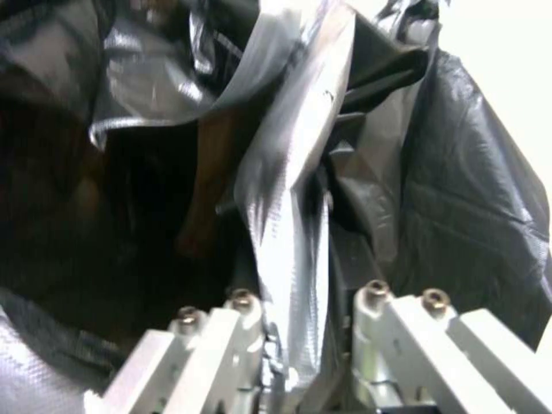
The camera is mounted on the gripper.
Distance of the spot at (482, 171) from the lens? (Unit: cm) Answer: Around 22.5 cm.
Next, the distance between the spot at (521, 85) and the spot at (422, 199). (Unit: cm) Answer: Around 10.9 cm.
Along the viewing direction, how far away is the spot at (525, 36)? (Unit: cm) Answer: Around 23.1 cm.
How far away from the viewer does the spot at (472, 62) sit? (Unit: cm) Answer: Around 24.8 cm.
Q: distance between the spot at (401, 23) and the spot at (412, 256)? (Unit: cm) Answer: Around 15.3 cm.
